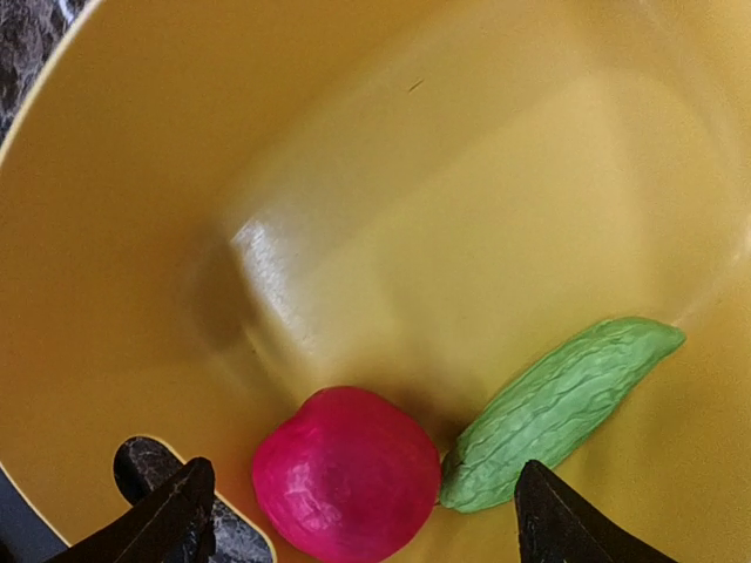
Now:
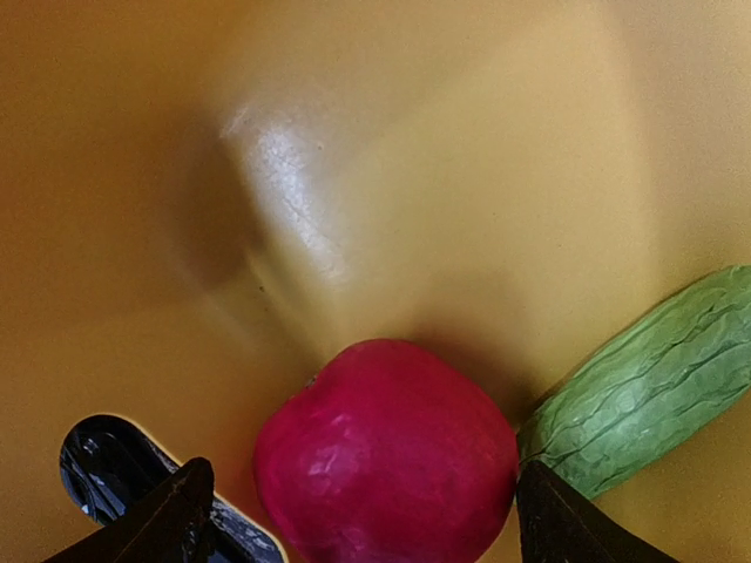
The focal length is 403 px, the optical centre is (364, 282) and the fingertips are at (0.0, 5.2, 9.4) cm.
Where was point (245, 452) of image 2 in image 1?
[245, 467]
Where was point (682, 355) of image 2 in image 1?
[553, 387]
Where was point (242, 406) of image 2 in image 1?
[240, 434]
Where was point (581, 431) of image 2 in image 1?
[486, 445]
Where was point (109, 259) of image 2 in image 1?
[147, 327]
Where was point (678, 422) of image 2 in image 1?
[558, 435]
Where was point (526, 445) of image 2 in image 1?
[450, 459]
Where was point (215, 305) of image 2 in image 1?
[219, 363]
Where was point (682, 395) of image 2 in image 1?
[556, 415]
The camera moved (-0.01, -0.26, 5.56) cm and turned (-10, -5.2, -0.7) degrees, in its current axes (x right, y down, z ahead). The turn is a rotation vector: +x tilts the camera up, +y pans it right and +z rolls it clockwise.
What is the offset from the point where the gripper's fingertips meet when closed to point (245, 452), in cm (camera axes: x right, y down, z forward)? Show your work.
Same point in image 1: (245, 467)
Lens distortion: too large to triangulate
Depth by eye ≈ 11.8 cm
Right of the camera ≈ -3.8 cm
Down from the camera ≈ 5.5 cm
Offset = (right, down, depth) − fingertips = (-3.8, 5.5, 11.8) − (0.0, 5.2, 9.4) = (-3.8, 0.3, 2.4) cm
Would closing now pinch that exact spot? no
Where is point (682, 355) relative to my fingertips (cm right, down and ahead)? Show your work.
Same point in image 1: (553, 387)
Lens distortion: too large to triangulate
Depth by eye ≈ 8.6 cm
Right of the camera ≈ 8.8 cm
Down from the camera ≈ 2.0 cm
Offset = (right, down, depth) − fingertips = (8.8, 2.0, 8.6) − (0.0, 5.2, 9.4) = (8.8, -3.2, -0.8) cm
Would closing now pinch that exact spot? no
